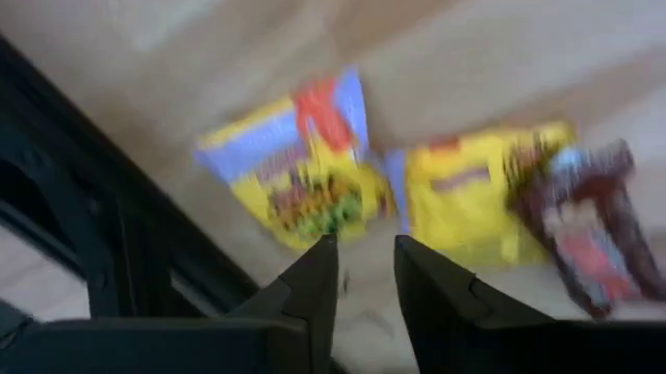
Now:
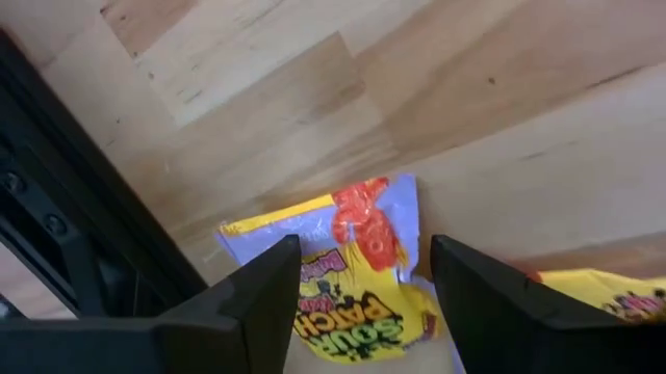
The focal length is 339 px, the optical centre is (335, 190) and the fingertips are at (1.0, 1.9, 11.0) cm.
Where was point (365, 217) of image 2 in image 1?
[321, 111]
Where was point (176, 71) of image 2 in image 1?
out of view
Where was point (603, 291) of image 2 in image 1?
[502, 148]
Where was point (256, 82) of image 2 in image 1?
[205, 4]
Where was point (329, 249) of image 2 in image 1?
[296, 144]
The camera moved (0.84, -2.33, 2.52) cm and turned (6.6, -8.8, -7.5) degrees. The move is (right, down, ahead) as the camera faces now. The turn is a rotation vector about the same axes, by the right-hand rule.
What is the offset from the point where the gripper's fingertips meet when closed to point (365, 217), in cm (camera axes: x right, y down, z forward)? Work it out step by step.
In image 1: (321, 111)
Lens distortion: small
Corrected for the turn = (321, 111) rotated by (-6.6, 8.8, 7.5) degrees = (381, 153)
Shift in y = 153 - 217 = -64 px
Pixels from centre = 153 - 190 = -37 px
Depth = (focal length * move down - pixels from centre * move ahead) / shift = (339 * (-2.33) - (-37) * 2.52) / (-64) = (-789.87 - (-93.24)) / (-64) = -696.63 / (-64) = 10.9 cm
Right of the camera = (x - centre x) * depth / focal length = (365 - 335) * 10.9 / 339 = 1.0 cm
Down from the camera = (y - centre y) * depth / focal length = (217 - 190) * 10.9 / 339 = 0.9 cm
From the fingertips = (right, down, depth) - fingertips = (1.0, 0.9, 10.9) - (1.0, 1.9, 11.0) = (0.0, -1.0, -0.1) cm
Would the fingertips close on that exact spot? yes
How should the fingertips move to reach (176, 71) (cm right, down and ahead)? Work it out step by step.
In image 1: out of view, so can't triangulate
Estimated depth: about 11.3 cm
Right of the camera = (x - centre x) * depth / focal length = (176 - 335) * 11.3 / 339 = -5.3 cm
Down from the camera = (y - centre y) * depth / focal length = (71 - 190) * 11.3 / 339 = -4.0 cm
From the fingertips = (right, down, depth) - fingertips = (-5.3, -4.0, 11.3) - (1.0, 1.9, 11.0) = (-6.3, -5.9, 0.3) cm
Would the fingertips close on that exact spot? no
